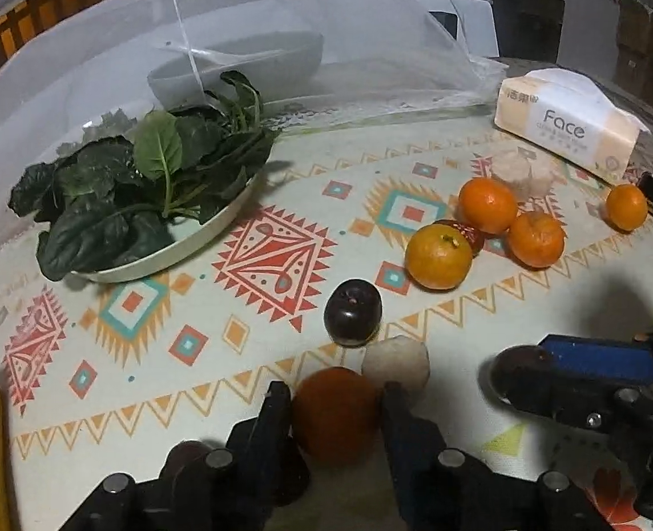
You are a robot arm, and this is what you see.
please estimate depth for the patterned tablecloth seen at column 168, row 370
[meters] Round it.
approx. 0.16 m
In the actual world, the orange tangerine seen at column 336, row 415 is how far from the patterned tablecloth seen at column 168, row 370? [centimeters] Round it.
approx. 10 cm
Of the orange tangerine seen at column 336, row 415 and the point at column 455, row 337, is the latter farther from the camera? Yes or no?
yes
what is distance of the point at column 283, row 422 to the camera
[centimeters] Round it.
approx. 10 cm
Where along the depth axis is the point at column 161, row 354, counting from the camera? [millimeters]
approx. 164 mm
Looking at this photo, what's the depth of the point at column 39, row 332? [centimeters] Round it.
approx. 18 cm
